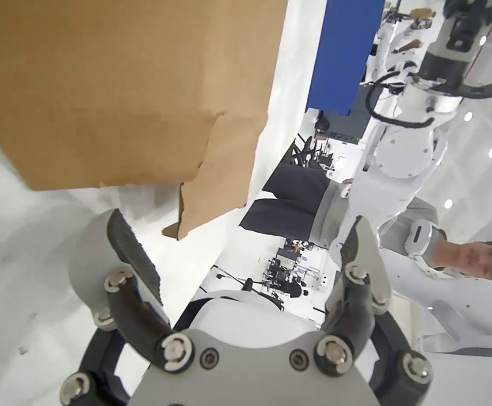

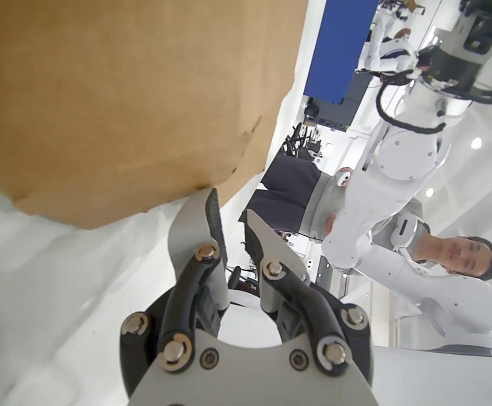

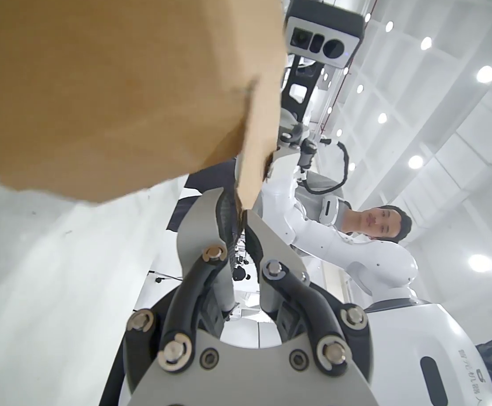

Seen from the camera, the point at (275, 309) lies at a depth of 8.4cm.
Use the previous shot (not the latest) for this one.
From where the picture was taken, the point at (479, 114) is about 460.2cm away.
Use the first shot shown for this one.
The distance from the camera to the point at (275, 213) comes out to 100.8cm.
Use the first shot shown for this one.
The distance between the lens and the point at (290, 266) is 672.8cm.
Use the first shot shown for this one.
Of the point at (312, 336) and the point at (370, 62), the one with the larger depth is the point at (370, 62).
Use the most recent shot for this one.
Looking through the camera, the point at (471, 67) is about 335.6cm away.
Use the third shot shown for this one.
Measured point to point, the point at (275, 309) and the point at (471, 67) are 574.5cm apart.
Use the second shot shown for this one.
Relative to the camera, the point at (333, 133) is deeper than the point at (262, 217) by 542.6cm.
